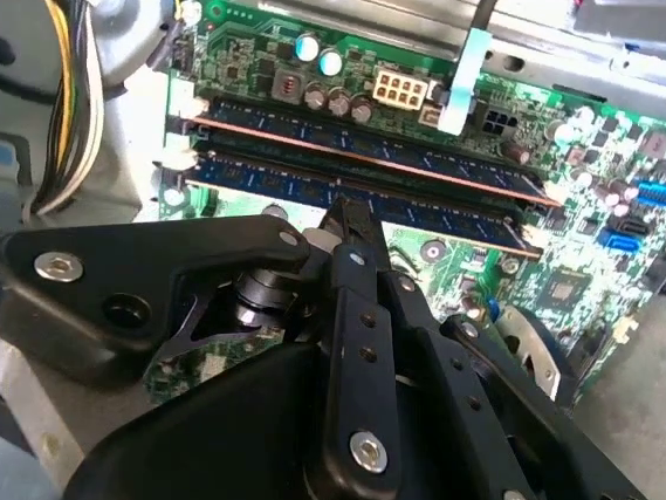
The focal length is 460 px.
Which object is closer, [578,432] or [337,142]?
[578,432]

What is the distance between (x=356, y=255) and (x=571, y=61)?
14.3cm

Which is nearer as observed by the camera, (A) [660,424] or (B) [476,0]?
(B) [476,0]

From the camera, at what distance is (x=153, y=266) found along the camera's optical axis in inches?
3.12

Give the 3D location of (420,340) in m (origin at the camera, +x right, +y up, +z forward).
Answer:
(0.018, -0.019, 0.097)

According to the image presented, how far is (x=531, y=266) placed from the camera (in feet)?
0.726

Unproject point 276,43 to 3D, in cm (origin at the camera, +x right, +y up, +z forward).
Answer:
(-2.1, 7.6, 17.0)

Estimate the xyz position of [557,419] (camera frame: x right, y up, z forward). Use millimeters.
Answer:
(47, -35, 95)

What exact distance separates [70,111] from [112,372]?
0.491 feet

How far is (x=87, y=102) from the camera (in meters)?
0.178

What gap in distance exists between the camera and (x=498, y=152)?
19.3 cm

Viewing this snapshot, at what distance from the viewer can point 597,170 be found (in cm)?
19.9

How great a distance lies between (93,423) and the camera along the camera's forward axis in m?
0.061

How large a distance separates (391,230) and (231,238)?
0.400 ft

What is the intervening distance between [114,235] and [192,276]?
1.5 centimetres

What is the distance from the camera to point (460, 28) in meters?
0.180

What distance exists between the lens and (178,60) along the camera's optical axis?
0.556ft

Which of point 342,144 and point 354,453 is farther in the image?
point 342,144

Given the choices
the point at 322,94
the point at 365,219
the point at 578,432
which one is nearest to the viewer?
the point at 578,432

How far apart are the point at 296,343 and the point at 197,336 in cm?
2.4

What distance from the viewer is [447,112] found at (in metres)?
0.163

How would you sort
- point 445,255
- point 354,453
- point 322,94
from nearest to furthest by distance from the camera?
1. point 354,453
2. point 322,94
3. point 445,255

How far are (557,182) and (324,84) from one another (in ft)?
0.361
